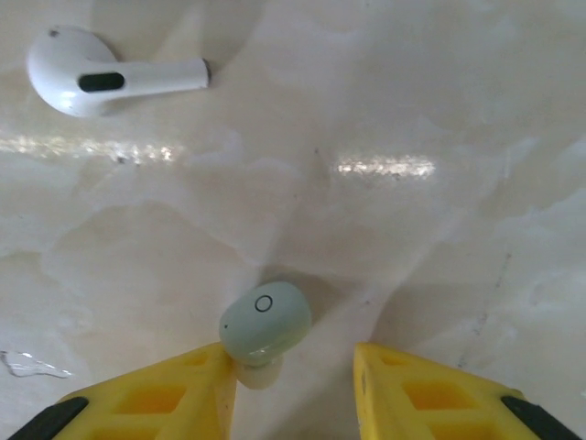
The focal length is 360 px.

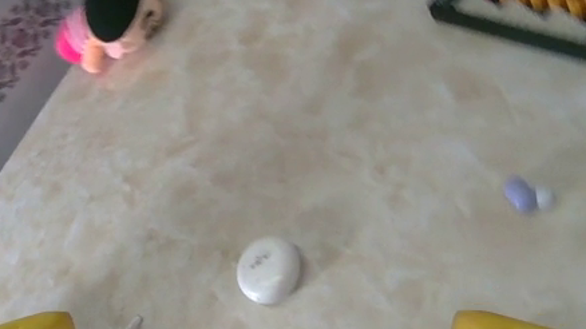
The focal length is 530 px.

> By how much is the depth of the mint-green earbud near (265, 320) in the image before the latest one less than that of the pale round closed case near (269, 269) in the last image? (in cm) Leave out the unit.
29.2
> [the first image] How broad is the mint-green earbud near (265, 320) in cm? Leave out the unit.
2.1
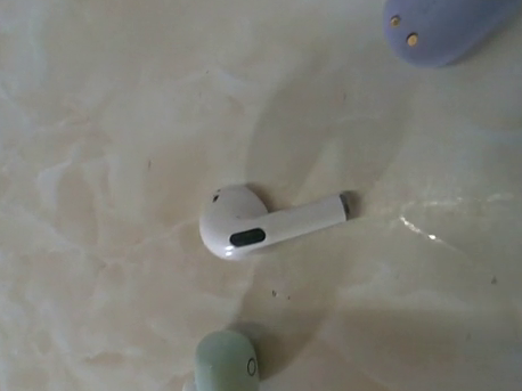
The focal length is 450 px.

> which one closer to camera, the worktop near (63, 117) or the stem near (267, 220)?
stem
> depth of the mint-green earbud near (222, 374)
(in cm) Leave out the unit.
10.3
